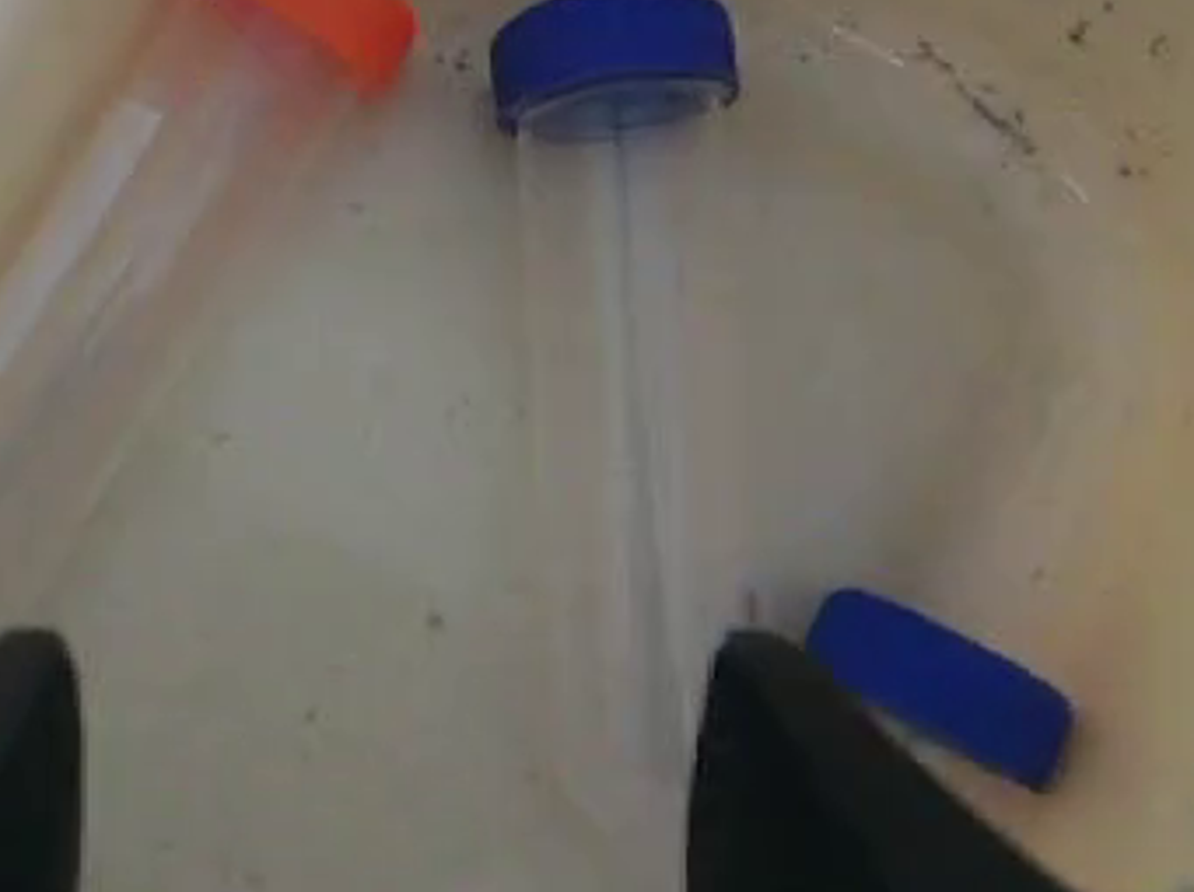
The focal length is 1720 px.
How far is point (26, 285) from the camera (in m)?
0.246
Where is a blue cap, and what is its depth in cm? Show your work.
Pixel: (649, 47)
Edge pixels: (491, 72), (734, 45)
Size in pixels = √((734 - 491)² + (72 - 45)²) = 244 px
Physical size ≈ 3.4 cm
Depth = focal length · physical size / size in pixels = 1720 · 3.4 / 244 = 24.0 cm
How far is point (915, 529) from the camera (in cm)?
24.7
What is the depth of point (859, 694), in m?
0.230
